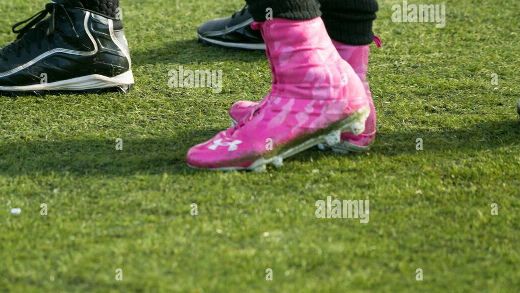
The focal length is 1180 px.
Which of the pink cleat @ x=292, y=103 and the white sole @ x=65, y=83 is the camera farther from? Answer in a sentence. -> The more distant is the white sole.
